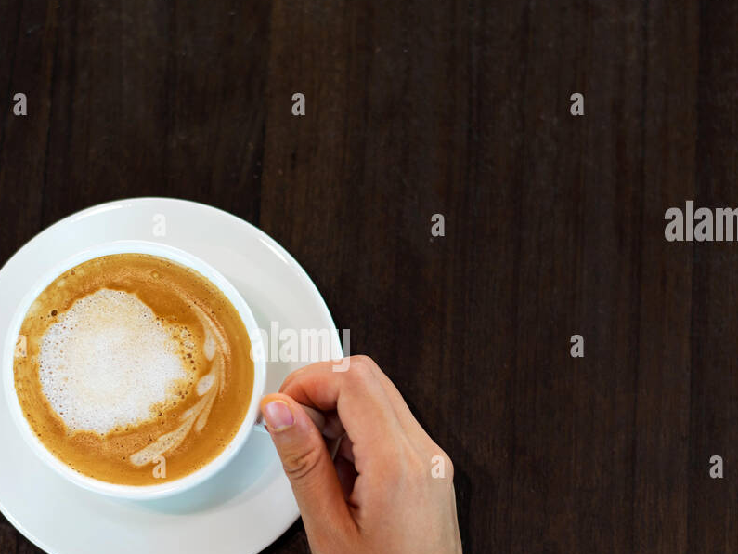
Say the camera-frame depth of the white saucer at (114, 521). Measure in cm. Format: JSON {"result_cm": 49.6}
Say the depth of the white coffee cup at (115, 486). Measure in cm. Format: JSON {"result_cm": 46.8}
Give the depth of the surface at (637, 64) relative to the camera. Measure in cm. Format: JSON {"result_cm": 52.7}
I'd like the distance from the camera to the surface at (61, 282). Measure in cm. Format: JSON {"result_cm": 47.8}
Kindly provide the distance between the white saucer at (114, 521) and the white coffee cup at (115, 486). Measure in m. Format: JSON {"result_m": 0.032}
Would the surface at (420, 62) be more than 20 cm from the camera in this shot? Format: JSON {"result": true}
